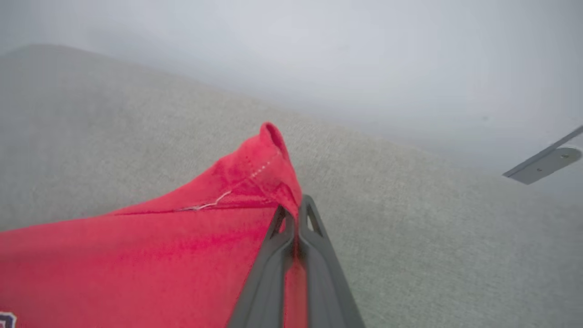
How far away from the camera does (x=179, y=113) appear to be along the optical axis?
0.31 m

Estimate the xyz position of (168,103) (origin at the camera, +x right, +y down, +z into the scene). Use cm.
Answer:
(-17.3, -8.6, 31.9)

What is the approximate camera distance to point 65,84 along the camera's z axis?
356mm

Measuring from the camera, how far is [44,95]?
0.34 meters

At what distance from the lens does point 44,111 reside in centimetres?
32.3

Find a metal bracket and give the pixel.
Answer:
[541,161]

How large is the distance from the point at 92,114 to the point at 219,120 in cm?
18.9

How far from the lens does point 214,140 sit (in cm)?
28.1

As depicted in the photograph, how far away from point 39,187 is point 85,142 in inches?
2.80

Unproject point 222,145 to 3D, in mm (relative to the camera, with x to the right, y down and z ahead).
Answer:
(-83, -23, 276)

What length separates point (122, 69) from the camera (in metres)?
0.37

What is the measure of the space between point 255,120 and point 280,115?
0.111 ft

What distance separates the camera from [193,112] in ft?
1.01

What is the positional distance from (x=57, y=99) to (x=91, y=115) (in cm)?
8.9

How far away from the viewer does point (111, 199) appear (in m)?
0.24
